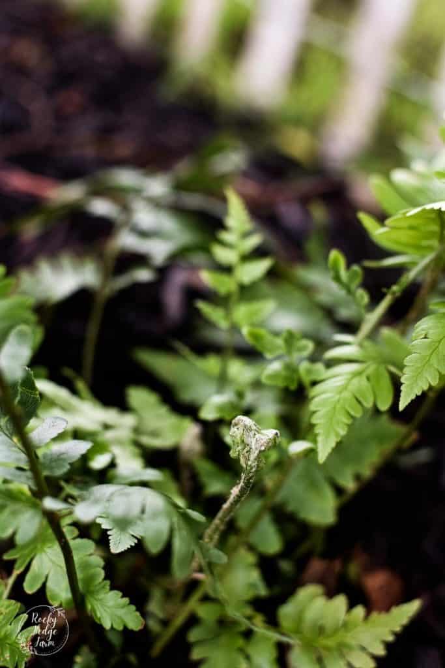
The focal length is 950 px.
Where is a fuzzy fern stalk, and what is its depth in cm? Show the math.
Position in the image: (250, 465)
Opposite edges: (213, 545), (257, 425)
Span in pixels = sqrt((257 - 213)^2 + (545 - 425)^2) = 128 px
True span ≈ 4.3 cm
Depth = focal length * true span / span in pixels = 950 * 4.3 / 128 = 31.9 cm
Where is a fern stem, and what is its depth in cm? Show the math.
Position in the image: (238, 544)
Opposite edges: (152, 656), (298, 460)
Span in pixels = sqrt((298 - 152)^2 + (656 - 460)^2) = 244 px
True span ≈ 9.7 cm
Depth = focal length * true span / span in pixels = 950 * 9.7 / 244 = 37.8 cm
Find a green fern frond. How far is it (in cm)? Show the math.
Position in the image: (346, 398)
Opposite edges: (316, 435), (382, 363)
Span in pixels = sqrt((382 - 316)^2 + (435 - 363)^2) = 98 px
True span ≈ 3.5 cm
Depth = focal length * true span / span in pixels = 950 * 3.5 / 98 = 33.9 cm
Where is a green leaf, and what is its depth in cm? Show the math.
Position in the image: (141, 521)
Opposite edges: (85, 497), (195, 545)
Span in pixels = sqrt((195 - 85)^2 + (545 - 497)^2) = 120 px
True span ≈ 3.9 cm
Depth = focal length * true span / span in pixels = 950 * 3.9 / 120 = 30.9 cm
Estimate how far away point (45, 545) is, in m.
0.332
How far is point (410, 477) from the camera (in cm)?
48.3
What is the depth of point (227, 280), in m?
0.420
